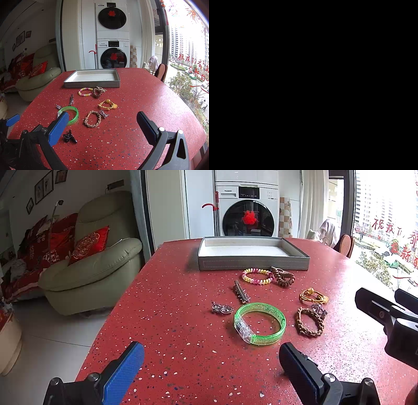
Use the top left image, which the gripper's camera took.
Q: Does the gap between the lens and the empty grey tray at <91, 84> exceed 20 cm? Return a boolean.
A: true
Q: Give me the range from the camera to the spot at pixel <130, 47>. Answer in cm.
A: 133.8 cm
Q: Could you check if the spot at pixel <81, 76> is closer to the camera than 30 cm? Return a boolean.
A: false
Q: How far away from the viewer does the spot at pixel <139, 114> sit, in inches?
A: 3.7 in
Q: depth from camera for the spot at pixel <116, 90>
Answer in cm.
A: 36.4 cm
